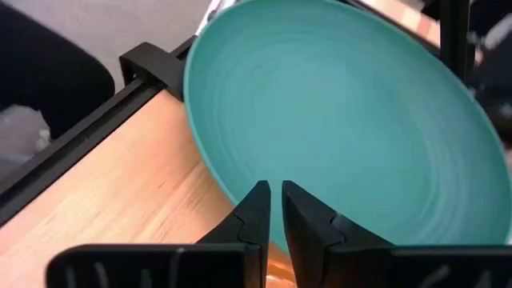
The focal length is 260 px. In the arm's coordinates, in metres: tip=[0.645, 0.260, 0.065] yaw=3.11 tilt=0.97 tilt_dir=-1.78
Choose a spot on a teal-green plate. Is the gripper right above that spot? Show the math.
Teal-green plate: pixel (351, 127)
Going straight down, the gripper lands at: (246, 228)
Gap right in the picture ≈ 0.087 m
Gap up in the picture ≈ 0.089 m
Picture right, in the arm's axes = (cos(yaw), sin(yaw)) = (cos(3.11), sin(3.11)) = (-1.000, 0.032)
Picture up, in the arm's axes = (-sin(yaw), cos(yaw)) = (-0.032, -1.000)
Move = gap right × picture right + gap up × picture up = 0.087 × (-1.000, 0.032) + 0.089 × (-0.032, -1.000) = (-0.090, -0.086) m
Target = tip + move = (0.645, 0.260) + (-0.090, -0.086) = (0.555, 0.174) m
Length of the move = √((-0.090)² + (-0.086)²) = 0.124 m
Lined up (within 0.02 m)? 0.124 ≥ 0.02, so no
